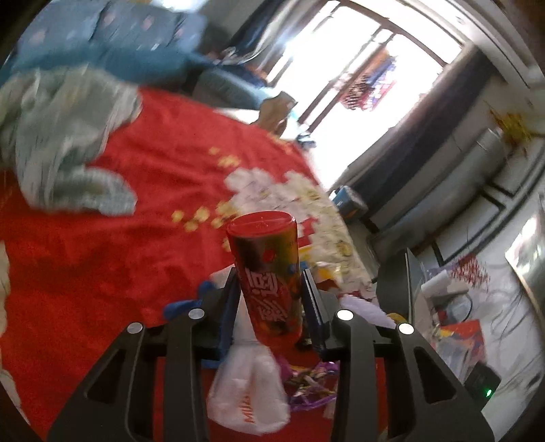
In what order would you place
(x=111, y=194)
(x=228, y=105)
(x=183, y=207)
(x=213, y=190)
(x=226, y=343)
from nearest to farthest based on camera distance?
(x=226, y=343), (x=111, y=194), (x=183, y=207), (x=213, y=190), (x=228, y=105)

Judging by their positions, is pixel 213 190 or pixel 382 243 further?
pixel 382 243

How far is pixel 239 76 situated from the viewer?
1.658 metres

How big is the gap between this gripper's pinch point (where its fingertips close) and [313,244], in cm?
23.7

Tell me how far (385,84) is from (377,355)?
10.090ft

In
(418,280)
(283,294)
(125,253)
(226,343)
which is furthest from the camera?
(418,280)

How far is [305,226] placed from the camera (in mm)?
378

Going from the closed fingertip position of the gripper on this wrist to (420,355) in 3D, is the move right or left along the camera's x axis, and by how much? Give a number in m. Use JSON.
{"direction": "right", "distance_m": 0.052}

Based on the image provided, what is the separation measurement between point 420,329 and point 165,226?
1.057m

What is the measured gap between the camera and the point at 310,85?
2.159m

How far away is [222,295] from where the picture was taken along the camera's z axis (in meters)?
0.089

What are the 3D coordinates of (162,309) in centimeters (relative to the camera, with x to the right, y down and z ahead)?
(-9.9, 7.8, 16.0)

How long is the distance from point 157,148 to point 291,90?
2599mm

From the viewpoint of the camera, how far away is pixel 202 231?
0.245 meters

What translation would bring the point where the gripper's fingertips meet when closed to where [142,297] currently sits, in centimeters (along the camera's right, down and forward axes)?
(-11.6, 3.3, 2.5)

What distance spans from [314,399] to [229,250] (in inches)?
7.96

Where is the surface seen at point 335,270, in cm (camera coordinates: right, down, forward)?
(10.4, 7.6, 32.2)

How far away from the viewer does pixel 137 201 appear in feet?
0.697

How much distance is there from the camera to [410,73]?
68.35 inches

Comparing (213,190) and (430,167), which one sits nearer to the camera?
(213,190)

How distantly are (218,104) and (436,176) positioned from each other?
215.5cm

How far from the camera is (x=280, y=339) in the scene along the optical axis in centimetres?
10.7

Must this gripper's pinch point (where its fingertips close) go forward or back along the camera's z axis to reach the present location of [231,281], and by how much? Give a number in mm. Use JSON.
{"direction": "back", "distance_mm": 28}

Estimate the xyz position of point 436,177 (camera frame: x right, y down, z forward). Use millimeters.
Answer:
(1617, -443, 1546)

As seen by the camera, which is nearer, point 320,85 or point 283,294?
point 283,294

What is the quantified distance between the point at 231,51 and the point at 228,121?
2.177 metres

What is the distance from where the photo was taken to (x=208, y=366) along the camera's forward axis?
5.34 inches
